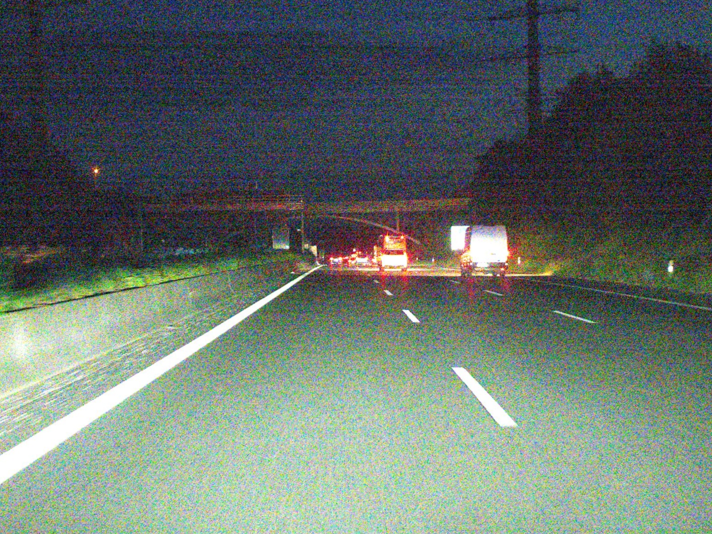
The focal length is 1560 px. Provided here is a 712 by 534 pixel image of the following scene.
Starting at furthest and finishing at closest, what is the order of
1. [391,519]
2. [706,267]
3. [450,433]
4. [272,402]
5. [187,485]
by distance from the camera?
1. [706,267]
2. [272,402]
3. [450,433]
4. [187,485]
5. [391,519]

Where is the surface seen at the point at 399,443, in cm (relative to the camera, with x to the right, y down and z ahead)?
(34, 138, 1224)

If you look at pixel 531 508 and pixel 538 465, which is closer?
pixel 531 508

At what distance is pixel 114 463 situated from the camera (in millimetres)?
11209

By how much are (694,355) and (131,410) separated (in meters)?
10.2

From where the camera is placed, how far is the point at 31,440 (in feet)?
41.2

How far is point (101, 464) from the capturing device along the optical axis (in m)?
11.1

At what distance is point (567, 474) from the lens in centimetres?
1065

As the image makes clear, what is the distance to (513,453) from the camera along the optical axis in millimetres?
11737

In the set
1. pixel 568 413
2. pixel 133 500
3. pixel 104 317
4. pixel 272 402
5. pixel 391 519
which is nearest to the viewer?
pixel 391 519

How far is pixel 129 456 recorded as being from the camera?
11628 millimetres

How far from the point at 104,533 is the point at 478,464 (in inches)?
137

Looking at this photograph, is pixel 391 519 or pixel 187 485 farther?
pixel 187 485

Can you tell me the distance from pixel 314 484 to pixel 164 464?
1.36m

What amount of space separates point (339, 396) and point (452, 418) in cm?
232

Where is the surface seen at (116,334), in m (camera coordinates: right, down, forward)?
(-3.43, 0.96, 22.33)

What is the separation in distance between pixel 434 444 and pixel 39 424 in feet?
12.3

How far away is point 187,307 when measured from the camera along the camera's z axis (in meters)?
31.7

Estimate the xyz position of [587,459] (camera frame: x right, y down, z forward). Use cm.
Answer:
(169, 140, 1141)

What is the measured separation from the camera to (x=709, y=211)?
7779 centimetres

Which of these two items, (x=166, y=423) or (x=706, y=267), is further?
(x=706, y=267)

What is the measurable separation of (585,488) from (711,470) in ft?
3.98

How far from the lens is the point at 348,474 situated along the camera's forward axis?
1070cm
